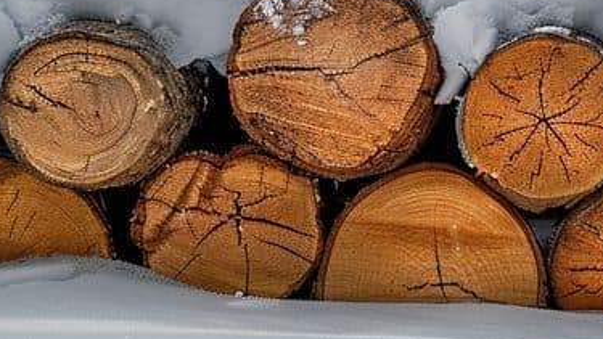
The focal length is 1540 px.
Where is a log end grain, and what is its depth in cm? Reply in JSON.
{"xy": [230, 224], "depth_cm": 161.6}
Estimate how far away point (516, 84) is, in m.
1.547
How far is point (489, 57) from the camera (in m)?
1.555
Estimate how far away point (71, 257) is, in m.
1.632
